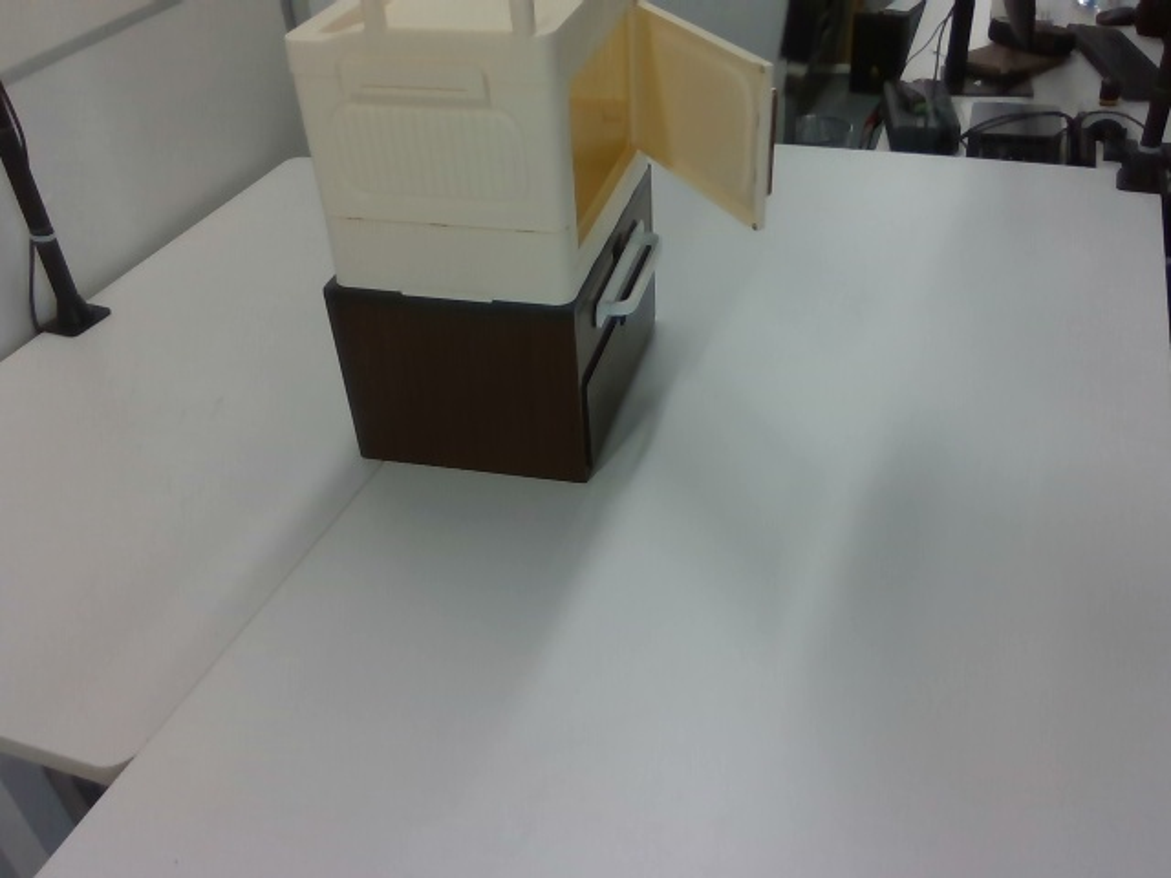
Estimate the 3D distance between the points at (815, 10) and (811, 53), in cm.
4.8
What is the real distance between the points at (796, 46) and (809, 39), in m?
0.021
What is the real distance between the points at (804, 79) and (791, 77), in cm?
1.2
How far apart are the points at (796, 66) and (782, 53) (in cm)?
3.3
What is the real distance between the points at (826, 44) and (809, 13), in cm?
14.2
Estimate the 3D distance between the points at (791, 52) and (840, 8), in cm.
12.0
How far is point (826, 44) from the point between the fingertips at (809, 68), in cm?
4.3
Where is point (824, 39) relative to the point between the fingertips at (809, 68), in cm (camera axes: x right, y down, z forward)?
1.8, -3.4, 2.1
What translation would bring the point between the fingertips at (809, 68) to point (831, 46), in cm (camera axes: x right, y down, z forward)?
2.5, -2.8, 2.3
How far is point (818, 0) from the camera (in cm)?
90.0
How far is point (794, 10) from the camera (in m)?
0.913
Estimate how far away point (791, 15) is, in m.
0.917
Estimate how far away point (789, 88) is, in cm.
98.0
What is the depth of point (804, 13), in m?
0.912
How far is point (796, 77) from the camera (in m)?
0.969
